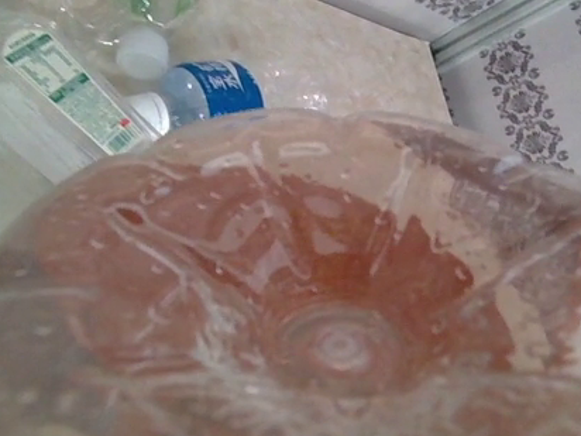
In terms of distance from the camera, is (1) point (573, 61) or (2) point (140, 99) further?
(1) point (573, 61)

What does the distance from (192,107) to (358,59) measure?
30.9cm

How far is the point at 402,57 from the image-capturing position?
0.688m

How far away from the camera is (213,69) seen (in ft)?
1.209

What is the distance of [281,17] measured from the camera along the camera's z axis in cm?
53.5

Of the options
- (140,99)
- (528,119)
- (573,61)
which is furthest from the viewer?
(528,119)

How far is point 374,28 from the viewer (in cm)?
65.9

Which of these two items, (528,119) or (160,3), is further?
(528,119)

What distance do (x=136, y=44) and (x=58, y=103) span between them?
90mm

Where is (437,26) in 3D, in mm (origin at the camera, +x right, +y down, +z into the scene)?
(205, -266, 756)

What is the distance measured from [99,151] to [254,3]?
28.6 centimetres

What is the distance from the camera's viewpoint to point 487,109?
2.546 ft

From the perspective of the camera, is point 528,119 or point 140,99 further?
point 528,119

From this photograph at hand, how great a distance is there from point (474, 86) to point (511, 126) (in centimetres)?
8.2

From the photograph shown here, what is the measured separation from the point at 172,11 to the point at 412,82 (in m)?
0.386

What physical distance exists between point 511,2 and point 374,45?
226 millimetres

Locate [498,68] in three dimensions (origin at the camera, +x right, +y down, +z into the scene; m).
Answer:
(0.293, -0.211, 0.762)

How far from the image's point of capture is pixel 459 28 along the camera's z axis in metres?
0.768

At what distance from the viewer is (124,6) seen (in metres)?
0.355

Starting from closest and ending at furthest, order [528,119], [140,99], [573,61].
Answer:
[140,99] < [573,61] < [528,119]

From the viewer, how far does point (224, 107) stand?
363 mm

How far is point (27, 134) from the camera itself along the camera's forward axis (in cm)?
27.7

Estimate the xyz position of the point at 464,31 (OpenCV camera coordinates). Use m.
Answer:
(0.246, -0.263, 0.767)
